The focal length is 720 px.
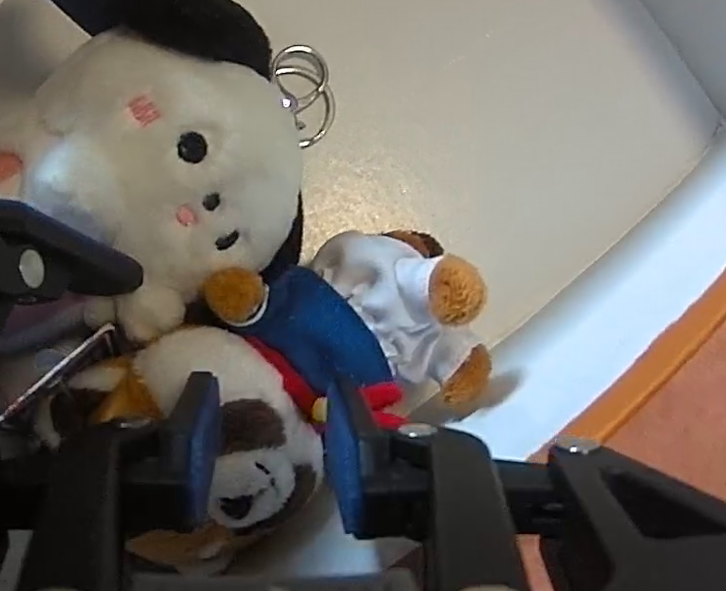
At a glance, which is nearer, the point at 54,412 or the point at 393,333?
the point at 54,412

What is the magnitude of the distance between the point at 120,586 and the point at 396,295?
139 millimetres

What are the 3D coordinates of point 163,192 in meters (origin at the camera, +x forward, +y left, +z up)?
(0.166, 0.046, 0.024)

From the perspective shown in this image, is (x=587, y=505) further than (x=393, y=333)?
No

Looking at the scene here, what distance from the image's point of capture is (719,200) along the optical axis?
0.696 feet

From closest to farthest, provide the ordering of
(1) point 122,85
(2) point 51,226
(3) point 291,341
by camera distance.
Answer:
(2) point 51,226
(1) point 122,85
(3) point 291,341

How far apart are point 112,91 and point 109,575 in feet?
0.416

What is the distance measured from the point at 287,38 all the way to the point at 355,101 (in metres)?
0.032

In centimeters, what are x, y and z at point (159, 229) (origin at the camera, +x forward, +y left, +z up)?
(17.0, 4.8, 1.5)

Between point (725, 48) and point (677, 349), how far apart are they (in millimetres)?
171

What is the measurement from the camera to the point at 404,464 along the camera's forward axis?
0.102 meters

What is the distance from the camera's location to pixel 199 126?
167mm

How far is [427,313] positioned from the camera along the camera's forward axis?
19.3cm

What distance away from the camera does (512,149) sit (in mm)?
258

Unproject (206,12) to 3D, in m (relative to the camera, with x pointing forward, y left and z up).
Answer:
(0.162, 0.036, 0.066)

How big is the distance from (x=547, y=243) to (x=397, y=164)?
0.200 ft

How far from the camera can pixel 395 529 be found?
0.323 feet

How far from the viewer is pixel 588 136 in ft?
0.868

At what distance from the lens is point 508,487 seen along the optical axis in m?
0.092

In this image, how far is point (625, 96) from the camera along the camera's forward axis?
269 mm

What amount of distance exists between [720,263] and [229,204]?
12.2 centimetres

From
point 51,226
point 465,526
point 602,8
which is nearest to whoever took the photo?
point 465,526

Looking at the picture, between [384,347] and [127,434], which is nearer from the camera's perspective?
[127,434]
